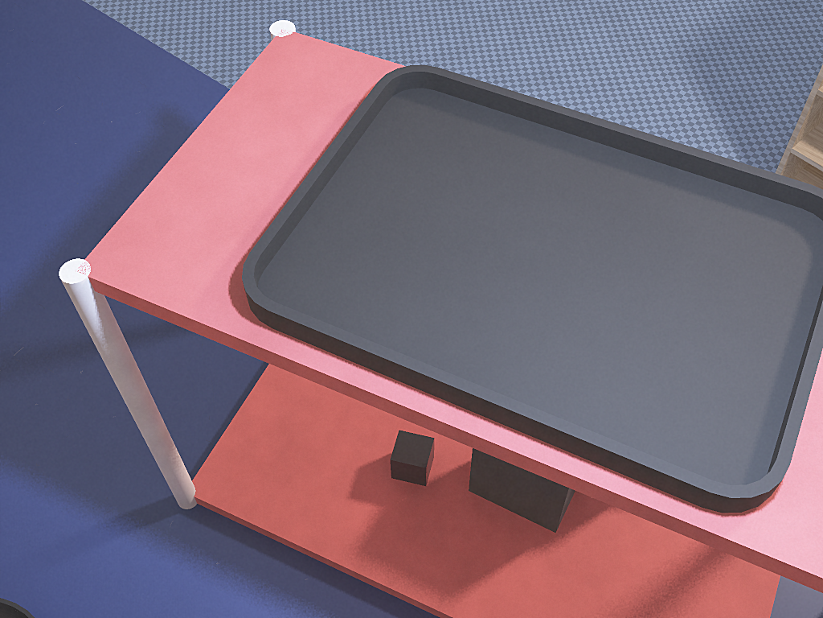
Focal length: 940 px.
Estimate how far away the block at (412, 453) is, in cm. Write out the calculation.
Physical size ~ 4.1 cm
Edges: (406, 481), (417, 433)
Apparent size = sqrt((417 - 406)**2 + (481 - 433)**2) = 49 px
Distance = focal length * physical size / apparent size = 940 * 4.1 / 49 = 78.7 cm
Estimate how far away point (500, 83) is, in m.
2.37
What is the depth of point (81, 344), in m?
0.86
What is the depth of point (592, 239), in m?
0.53
